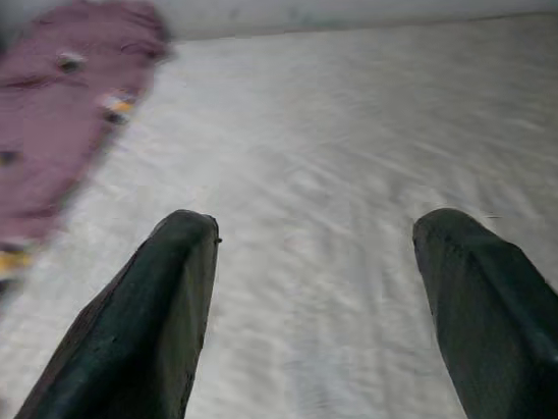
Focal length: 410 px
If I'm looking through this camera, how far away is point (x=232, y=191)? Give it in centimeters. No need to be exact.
70 cm.
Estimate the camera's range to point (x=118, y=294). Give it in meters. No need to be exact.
0.07 m.
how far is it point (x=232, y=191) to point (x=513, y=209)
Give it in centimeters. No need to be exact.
44 cm.
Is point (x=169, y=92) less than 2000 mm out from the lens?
Yes.
